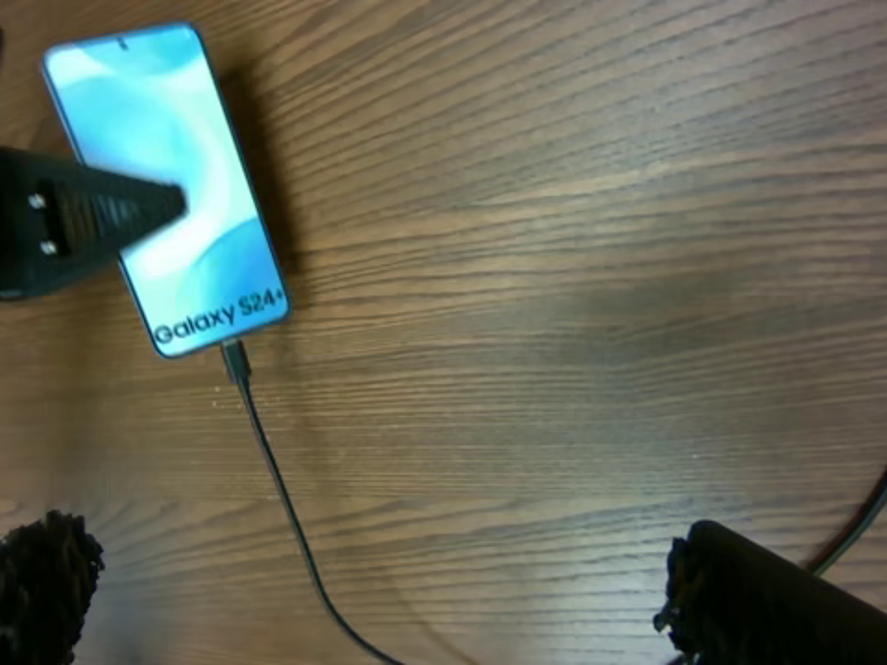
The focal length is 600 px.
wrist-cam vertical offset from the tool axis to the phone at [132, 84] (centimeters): up 6.0
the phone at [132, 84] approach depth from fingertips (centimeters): 23.6
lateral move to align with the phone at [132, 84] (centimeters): left 12.6
